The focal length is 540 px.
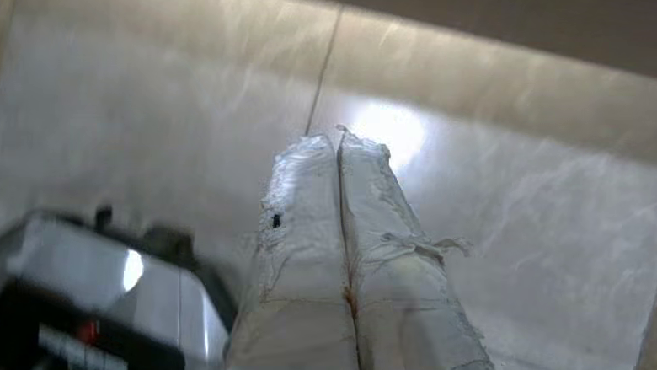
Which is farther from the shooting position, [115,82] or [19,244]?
[115,82]

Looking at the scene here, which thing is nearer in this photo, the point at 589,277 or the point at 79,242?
the point at 79,242

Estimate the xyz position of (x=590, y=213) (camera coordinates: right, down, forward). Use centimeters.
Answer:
(38.7, 4.3, 83.4)

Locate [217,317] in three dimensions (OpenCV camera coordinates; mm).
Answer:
(-132, 157, 635)

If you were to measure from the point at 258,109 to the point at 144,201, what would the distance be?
249 millimetres

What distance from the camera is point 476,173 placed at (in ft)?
2.787

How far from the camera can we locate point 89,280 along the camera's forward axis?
2.128ft

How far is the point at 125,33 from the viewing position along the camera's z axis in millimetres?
902

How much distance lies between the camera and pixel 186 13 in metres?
0.892

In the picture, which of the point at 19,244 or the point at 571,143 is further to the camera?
the point at 571,143

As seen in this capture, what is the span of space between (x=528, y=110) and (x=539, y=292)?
276mm

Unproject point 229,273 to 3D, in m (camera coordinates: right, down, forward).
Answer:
(-0.165, 0.147, 0.887)

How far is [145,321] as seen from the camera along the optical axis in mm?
642

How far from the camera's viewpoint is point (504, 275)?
2.775 ft

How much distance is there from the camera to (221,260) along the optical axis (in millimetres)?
891

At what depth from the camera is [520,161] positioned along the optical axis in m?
0.843

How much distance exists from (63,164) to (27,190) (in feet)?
0.271

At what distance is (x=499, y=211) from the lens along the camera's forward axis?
0.846 meters

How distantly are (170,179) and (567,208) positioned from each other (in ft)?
2.053

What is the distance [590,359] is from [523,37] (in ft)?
1.684

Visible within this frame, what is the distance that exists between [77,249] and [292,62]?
43.9 cm
